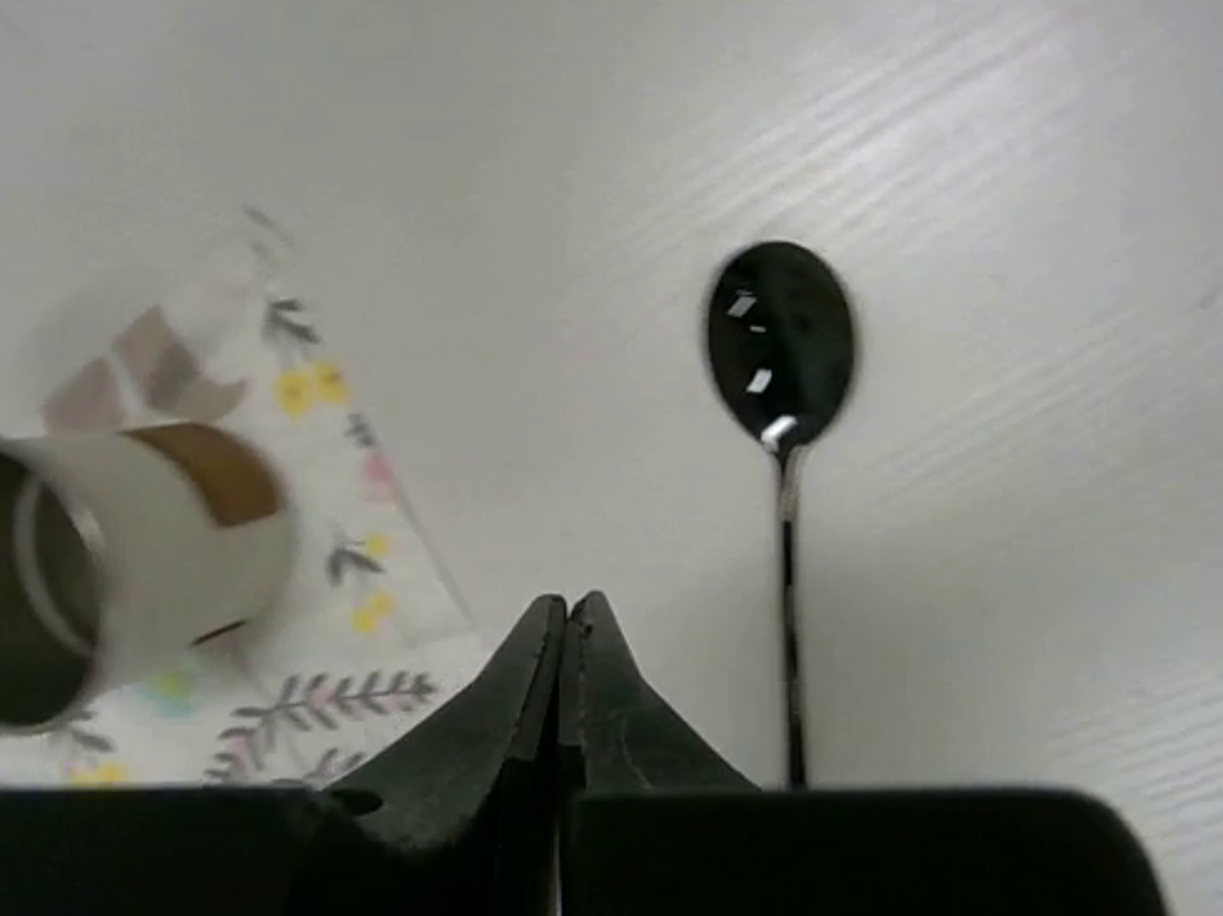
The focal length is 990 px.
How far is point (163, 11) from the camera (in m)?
0.296
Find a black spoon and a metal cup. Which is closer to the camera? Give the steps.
Black spoon: pixel (782, 333), depth ≈ 24.0 cm
Metal cup: pixel (56, 567), depth ≈ 28.8 cm
Compare the depths: 24.0 < 28.8
Closer to the camera: black spoon
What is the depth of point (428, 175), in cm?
27.9
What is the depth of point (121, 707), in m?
0.341
